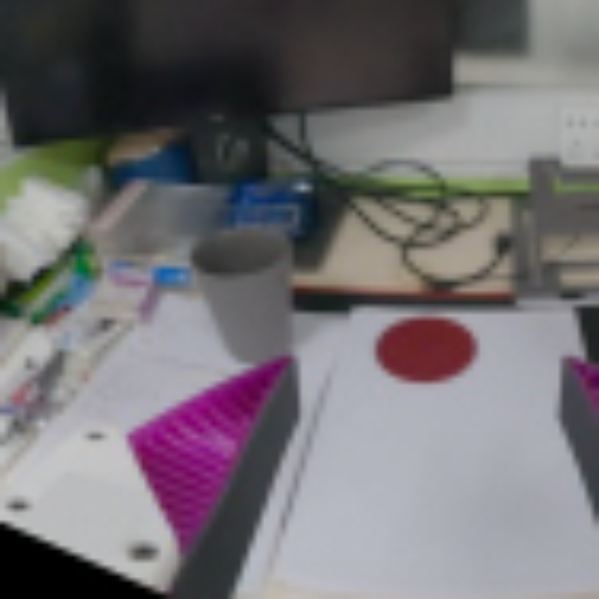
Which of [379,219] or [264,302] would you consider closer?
[264,302]

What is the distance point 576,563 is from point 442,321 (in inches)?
10.61

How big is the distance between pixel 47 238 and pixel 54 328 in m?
0.105

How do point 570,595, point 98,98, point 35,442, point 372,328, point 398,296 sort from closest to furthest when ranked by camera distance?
point 570,595 → point 35,442 → point 372,328 → point 398,296 → point 98,98

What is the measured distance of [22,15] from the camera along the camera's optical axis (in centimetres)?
52.4

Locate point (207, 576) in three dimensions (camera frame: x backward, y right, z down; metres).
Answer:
(-0.087, -0.018, 0.049)

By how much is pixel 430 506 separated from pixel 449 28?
1.603 ft

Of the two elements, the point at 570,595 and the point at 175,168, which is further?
the point at 175,168

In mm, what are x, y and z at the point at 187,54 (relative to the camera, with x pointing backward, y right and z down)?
(-565, -133, -259)

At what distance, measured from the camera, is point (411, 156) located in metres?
0.701

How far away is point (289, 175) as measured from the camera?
2.486ft

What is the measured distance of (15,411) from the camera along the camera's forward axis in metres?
0.456

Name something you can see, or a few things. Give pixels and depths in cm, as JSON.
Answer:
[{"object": "cluttered counter", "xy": [423, 519], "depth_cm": 34.2}]

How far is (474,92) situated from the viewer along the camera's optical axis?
62.5 centimetres

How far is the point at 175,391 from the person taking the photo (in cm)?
47.6

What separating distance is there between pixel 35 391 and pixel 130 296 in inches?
5.89

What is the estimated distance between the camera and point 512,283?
1.744 feet

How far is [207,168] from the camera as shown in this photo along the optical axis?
0.718m
